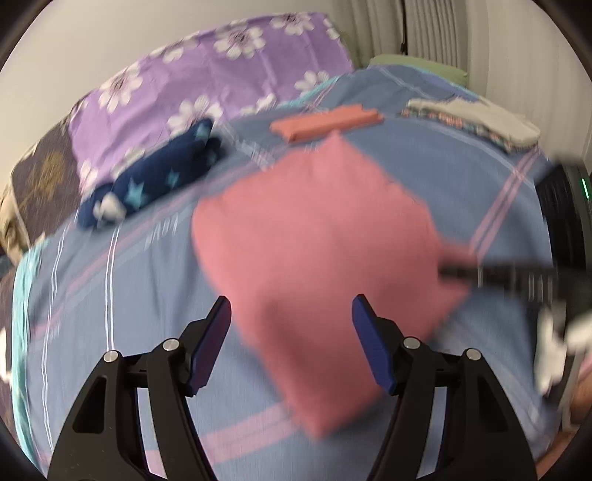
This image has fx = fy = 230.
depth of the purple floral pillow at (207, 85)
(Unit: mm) ~752 mm
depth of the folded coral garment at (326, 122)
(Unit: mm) ~383 mm
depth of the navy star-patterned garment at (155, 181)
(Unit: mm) ~333 mm
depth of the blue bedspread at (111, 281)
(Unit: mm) ~252 mm
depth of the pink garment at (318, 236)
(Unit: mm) ~224 mm
